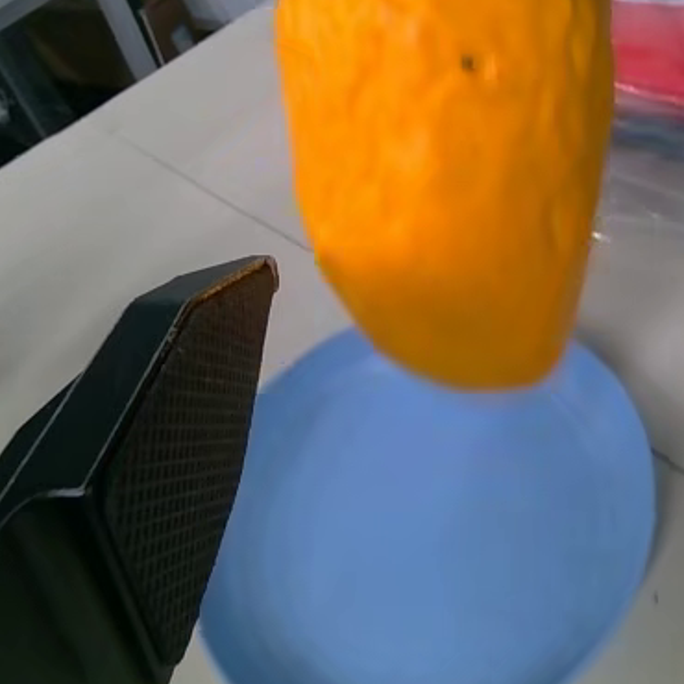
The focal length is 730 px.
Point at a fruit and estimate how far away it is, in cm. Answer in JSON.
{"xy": [451, 137], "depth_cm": 9.3}
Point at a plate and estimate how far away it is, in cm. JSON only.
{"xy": [433, 542], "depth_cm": 30.0}
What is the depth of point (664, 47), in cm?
42.6
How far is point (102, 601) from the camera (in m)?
0.06
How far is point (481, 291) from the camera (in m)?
0.10
